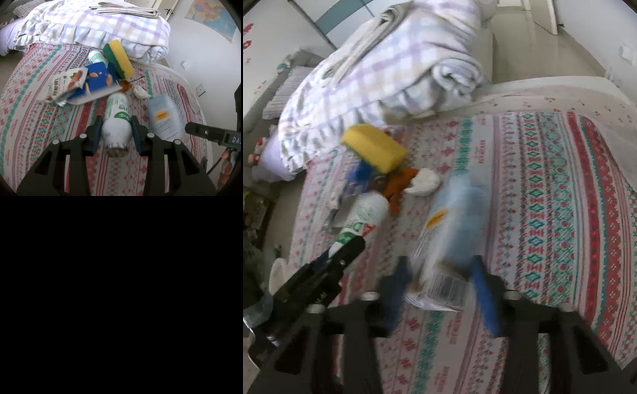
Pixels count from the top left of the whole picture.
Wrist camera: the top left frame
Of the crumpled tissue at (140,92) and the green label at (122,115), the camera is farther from the crumpled tissue.
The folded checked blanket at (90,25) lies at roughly one hundred ninety-one millimetres from the camera.
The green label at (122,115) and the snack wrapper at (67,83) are one hundred twenty millimetres apart.
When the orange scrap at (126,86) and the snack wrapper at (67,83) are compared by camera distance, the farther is the orange scrap.
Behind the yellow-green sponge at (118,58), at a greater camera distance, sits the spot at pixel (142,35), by forty millimetres.
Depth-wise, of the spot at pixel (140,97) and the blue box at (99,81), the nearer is the blue box at (99,81).
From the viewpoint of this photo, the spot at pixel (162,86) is two hundred ninety-seven millimetres away.
